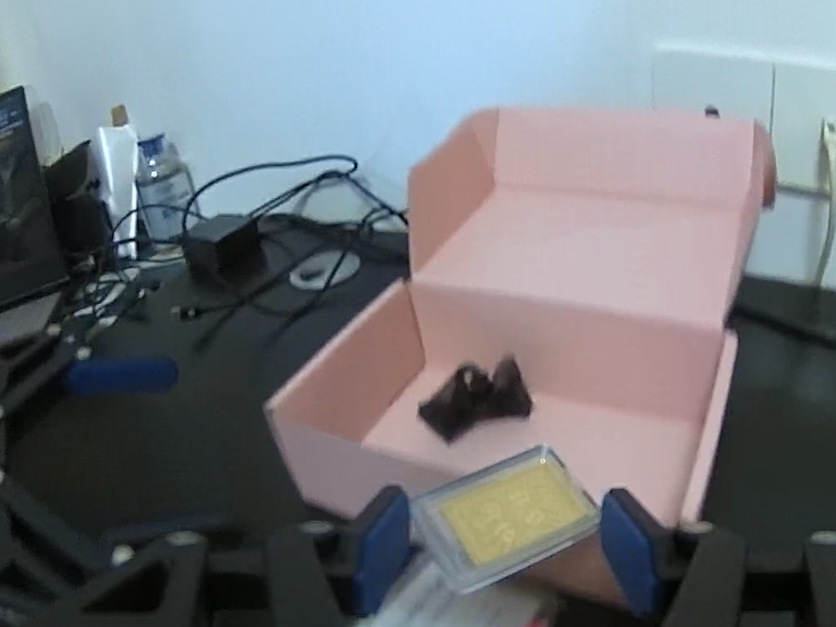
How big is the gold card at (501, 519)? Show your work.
Actual size ≈ 4.3 cm
Opposite edges: (427, 553), (581, 483)
Apparent size = √((581 - 427)² + (553 - 483)²) = 169 px
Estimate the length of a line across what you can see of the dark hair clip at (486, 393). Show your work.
Actual size ≈ 5.4 cm
Opposite edges: (419, 416), (523, 381)
Apparent size = √((523 - 419)² + (416 - 381)²) = 110 px
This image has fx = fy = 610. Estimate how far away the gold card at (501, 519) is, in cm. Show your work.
Distance from the camera = focal length · actual size / apparent size = 610 · 4.3 / 169 = 15.5 cm
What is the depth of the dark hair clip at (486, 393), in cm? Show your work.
Distance from the camera = focal length · actual size / apparent size = 610 · 5.4 / 110 = 29.9 cm
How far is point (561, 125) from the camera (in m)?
0.36
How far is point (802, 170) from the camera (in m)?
0.38
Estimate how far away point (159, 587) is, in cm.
7.6
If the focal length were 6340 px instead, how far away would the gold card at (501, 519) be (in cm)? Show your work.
Distance from the camera = focal length · actual size / apparent size = 6340 · 4.3 / 169 = 161.3 cm
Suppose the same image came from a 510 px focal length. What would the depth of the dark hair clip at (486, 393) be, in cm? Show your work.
Distance from the camera = focal length · actual size / apparent size = 510 · 5.4 / 110 = 25.0 cm
